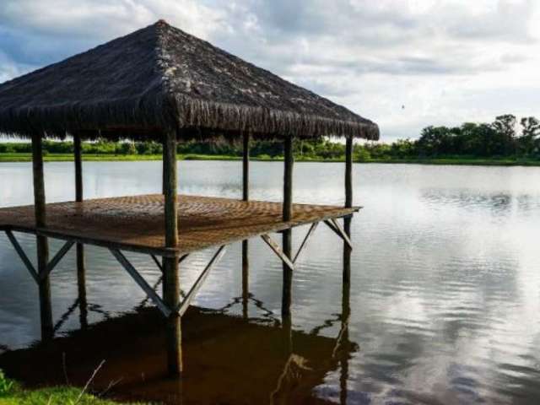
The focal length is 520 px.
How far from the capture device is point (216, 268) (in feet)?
45.7

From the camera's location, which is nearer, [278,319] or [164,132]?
[164,132]

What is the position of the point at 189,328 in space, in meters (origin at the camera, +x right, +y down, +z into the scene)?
(-1.49, 2.32, 9.54)

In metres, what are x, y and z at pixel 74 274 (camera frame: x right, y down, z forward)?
(-4.90, 1.81, 12.99)

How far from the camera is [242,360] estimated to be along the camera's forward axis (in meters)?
8.18

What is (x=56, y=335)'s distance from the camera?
9.11m

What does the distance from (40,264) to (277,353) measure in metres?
4.38

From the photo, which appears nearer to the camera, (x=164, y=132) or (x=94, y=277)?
(x=164, y=132)

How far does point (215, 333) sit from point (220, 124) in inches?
160

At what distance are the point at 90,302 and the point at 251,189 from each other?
24.3 m

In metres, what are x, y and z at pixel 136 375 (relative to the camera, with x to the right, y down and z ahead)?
(-1.93, 2.50, 7.46)

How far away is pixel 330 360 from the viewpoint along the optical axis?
836cm

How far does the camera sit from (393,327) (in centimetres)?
973

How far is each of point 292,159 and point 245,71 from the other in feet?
6.11

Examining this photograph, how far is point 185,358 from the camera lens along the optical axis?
26.7 ft

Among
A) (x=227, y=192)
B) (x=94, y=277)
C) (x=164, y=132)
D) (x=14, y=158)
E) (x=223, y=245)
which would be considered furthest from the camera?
(x=14, y=158)

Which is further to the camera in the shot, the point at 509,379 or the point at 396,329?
the point at 396,329

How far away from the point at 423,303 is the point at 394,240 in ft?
21.7

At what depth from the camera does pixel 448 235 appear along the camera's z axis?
18844mm

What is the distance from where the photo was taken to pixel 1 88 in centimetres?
1033

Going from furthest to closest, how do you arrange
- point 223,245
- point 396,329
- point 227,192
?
point 227,192 > point 396,329 > point 223,245

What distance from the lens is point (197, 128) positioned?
10625 millimetres

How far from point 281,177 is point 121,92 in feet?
135
